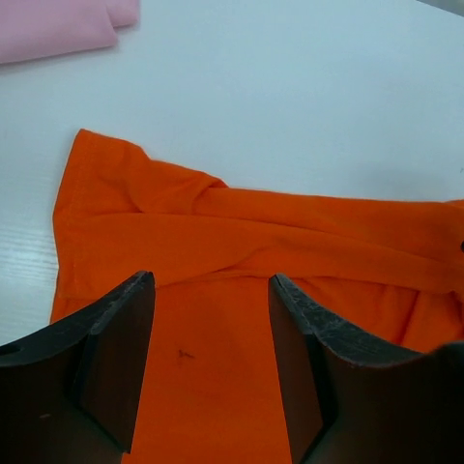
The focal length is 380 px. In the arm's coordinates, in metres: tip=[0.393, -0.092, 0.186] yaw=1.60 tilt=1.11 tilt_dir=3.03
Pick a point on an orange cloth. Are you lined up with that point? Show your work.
Orange cloth: at (384, 263)
Going straight down, the gripper lands at: (166, 296)
Error right in the picture ≈ 0.201 m
Error up in the picture ≈ 0.030 m
Picture right, in the arm's axes = (cos(yaw), sin(yaw)) = (cos(1.60), sin(1.60)) = (-0.029, 1.000)
Picture up, in the arm's axes = (-sin(yaw), cos(yaw)) = (-1.000, -0.029)
Move = error right × picture right + error up × picture up = 0.201 × (-0.029, 1.000) + 0.030 × (-1.000, -0.029) = (-0.036, 0.200) m
Target = tip + move = (0.393, -0.092) + (-0.036, 0.200) = (0.357, 0.108) m
Distance to move = √((-0.036)² + 0.200²) = 0.203 m
Lined up (within 0.02 m)? 0.203 ≥ 0.02, so no
